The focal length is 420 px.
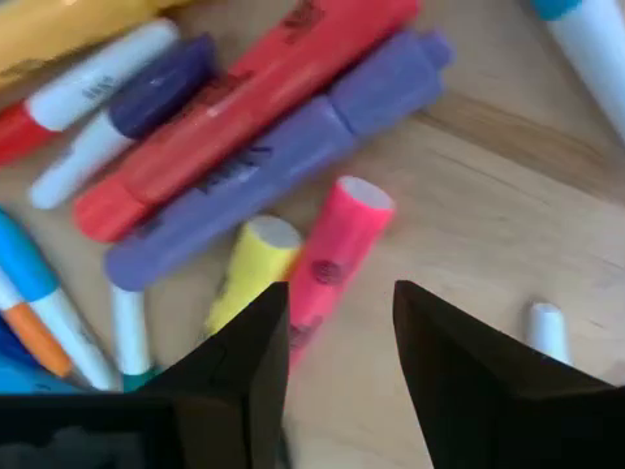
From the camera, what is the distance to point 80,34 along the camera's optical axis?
10.9 centimetres

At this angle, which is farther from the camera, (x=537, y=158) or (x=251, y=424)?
(x=537, y=158)

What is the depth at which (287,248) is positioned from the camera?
0.403 feet

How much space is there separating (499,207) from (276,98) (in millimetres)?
69

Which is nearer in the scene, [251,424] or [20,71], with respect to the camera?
[251,424]

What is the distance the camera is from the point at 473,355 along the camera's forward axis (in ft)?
0.225

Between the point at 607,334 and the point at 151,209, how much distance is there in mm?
147

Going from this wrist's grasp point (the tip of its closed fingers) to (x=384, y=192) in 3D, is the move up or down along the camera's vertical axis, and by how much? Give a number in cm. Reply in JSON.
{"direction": "up", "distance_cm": 3.0}

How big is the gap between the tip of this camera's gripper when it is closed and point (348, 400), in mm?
75

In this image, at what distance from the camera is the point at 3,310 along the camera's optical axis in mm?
166

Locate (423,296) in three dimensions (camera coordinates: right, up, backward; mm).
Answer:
(25, -14, -96)

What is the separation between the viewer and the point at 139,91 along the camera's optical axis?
0.115m

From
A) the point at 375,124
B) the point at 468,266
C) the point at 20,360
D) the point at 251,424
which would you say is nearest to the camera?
the point at 251,424

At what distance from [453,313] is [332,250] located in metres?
0.042

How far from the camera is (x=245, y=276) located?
13.0 cm

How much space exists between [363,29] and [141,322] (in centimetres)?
13.2

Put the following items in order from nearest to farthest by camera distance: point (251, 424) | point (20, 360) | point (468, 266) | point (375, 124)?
point (251, 424) → point (375, 124) → point (468, 266) → point (20, 360)

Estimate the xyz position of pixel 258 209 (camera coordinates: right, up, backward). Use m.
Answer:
(-0.016, 0.007, -0.123)

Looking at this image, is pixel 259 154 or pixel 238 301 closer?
pixel 259 154

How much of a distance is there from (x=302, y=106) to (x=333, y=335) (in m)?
0.084

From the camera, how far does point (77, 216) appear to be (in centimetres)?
13.1

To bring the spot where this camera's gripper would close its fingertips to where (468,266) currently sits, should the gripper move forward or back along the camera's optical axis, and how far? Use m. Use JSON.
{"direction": "forward", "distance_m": 0.022}

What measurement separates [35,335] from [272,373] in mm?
141

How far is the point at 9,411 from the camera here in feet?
0.113

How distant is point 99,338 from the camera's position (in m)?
0.178

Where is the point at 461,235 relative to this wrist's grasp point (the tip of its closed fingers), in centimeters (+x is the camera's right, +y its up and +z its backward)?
(3.5, 1.8, -1.8)

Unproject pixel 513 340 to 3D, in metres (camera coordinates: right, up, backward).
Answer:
(0.035, -0.019, -0.074)
